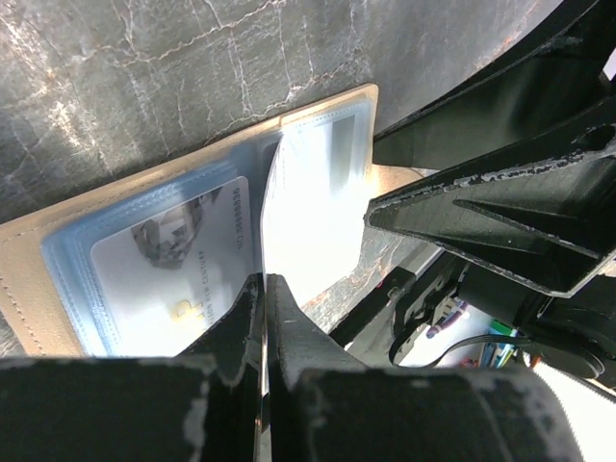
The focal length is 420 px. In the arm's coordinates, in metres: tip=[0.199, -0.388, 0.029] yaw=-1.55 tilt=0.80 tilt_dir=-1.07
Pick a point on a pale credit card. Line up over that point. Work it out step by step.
Pale credit card: at (172, 265)
Spot straight below the gripper: (229, 259)
Error right in the image ≈ -0.025 m
Error up in the image ≈ 0.010 m
Image right, in the arm's axes = (cos(yaw), sin(yaw)) = (cos(-1.55), sin(-1.55)) = (0.021, -1.000)
Image up, in the arm's axes = (-sin(yaw), cos(yaw)) = (1.000, 0.021)
Move = error right · image right + error up · image up = -0.025 · (0.021, -1.000) + 0.010 · (1.000, 0.021) = (0.009, 0.025) m
Goal = tip + move = (0.199, -0.388) + (0.009, 0.025) = (0.208, -0.363) m
Distance to move = √(0.009² + 0.025²) = 0.027 m
Lined up already (within 0.02 m)? 0.027 ≥ 0.02, so no
